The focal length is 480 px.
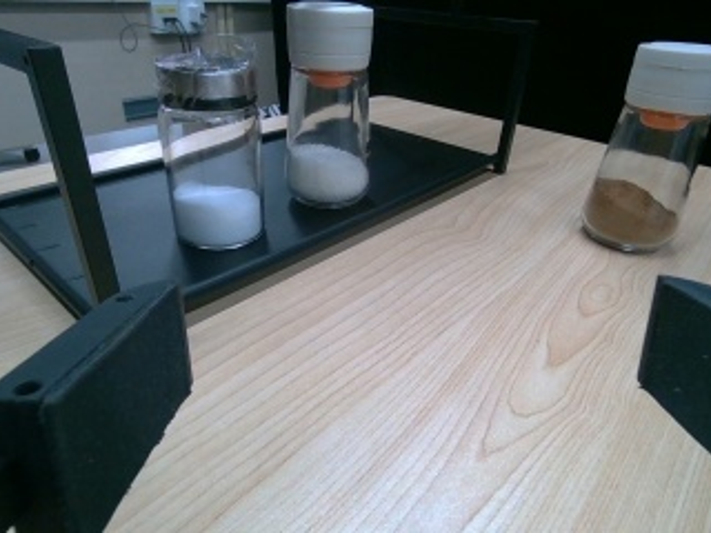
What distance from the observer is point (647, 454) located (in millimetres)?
216

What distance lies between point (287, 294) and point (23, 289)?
6.65 inches

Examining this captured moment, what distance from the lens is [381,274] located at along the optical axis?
34.5cm

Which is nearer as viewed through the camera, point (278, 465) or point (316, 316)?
point (278, 465)

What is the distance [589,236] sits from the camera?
0.420 meters

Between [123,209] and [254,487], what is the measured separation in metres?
0.298

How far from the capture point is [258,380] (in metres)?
0.247

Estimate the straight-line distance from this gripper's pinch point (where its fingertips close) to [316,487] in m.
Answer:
0.122

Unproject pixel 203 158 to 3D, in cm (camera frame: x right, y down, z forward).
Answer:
(-10.2, -7.2, 32.4)

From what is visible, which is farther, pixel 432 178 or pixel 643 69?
pixel 432 178

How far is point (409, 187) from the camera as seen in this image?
477 mm

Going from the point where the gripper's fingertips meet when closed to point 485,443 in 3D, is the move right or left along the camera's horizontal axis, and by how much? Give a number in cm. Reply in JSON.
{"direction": "right", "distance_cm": 4.9}

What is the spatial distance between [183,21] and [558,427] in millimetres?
1650

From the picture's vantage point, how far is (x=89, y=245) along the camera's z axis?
0.763 feet

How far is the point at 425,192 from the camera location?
1.505ft

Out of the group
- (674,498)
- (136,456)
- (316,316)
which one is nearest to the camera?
(136,456)

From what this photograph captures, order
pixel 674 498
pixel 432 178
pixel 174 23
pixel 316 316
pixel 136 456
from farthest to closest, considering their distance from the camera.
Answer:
pixel 174 23 > pixel 432 178 > pixel 316 316 > pixel 674 498 > pixel 136 456

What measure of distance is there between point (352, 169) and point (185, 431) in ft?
0.870

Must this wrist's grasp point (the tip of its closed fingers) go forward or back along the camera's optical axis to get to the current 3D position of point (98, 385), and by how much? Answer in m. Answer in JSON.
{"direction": "back", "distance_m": 0.048}

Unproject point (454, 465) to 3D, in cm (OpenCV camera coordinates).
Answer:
(4.3, 8.7, 21.1)

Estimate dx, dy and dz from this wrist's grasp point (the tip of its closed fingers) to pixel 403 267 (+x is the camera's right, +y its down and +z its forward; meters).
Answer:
(0.024, -0.007, 0.240)

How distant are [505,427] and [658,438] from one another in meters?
0.071

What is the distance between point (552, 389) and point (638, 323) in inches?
3.97

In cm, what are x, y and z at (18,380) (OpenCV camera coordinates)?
(-4.2, 1.4, 6.1)

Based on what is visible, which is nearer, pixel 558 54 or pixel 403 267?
pixel 403 267

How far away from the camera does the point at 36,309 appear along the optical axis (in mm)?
292

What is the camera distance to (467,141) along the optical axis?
26.42 inches
